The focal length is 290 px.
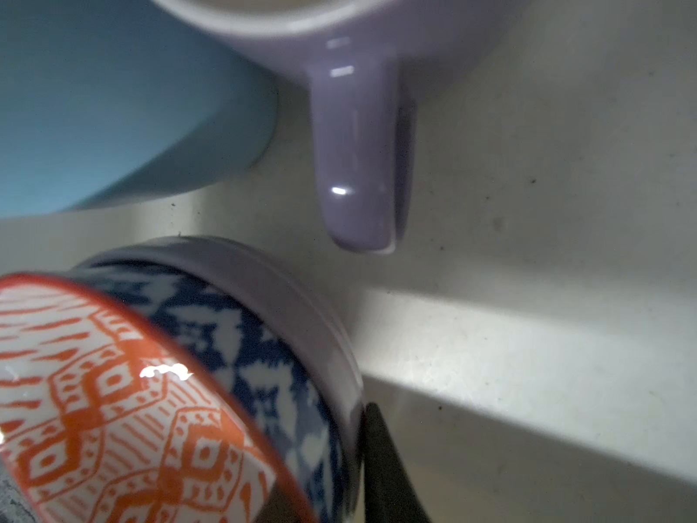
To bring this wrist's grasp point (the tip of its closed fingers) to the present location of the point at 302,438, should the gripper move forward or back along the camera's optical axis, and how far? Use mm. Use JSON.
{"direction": "back", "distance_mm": 37}

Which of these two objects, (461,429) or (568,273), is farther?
(461,429)

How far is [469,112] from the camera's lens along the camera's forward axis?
0.339 ft

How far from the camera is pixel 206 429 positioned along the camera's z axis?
0.120 metres

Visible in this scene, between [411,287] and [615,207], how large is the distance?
0.237 ft

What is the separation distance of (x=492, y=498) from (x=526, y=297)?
9.1 cm

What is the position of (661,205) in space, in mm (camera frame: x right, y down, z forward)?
(98, -16, 93)

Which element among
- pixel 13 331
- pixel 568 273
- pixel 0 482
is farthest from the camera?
pixel 0 482

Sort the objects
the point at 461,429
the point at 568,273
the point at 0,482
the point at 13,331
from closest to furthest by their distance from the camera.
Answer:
1. the point at 13,331
2. the point at 568,273
3. the point at 461,429
4. the point at 0,482

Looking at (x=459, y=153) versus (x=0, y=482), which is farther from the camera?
(x=0, y=482)

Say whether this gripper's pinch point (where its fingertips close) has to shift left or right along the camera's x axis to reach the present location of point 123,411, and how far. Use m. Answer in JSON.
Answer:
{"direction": "left", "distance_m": 0.084}

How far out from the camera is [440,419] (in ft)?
0.445

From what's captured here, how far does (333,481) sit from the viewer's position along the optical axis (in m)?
0.066

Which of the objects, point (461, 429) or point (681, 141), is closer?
point (681, 141)

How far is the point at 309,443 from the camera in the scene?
60 millimetres

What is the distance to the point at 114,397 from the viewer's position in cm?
11.0

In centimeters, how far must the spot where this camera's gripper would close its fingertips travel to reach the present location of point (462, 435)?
7.1

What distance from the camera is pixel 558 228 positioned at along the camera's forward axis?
0.340 feet

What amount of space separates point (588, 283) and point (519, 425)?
6.1 cm

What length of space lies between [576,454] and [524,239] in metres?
0.084

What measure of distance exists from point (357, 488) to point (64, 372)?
0.101m

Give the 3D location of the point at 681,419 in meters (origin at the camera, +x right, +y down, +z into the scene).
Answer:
(0.115, 0.051, 0.106)

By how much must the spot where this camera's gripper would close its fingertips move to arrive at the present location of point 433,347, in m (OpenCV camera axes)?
(0.040, -0.013, 0.033)

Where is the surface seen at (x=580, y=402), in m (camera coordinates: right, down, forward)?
(0.088, 0.050, 0.115)

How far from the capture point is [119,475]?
0.111 m

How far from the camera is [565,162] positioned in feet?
0.322

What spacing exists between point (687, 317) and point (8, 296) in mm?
196
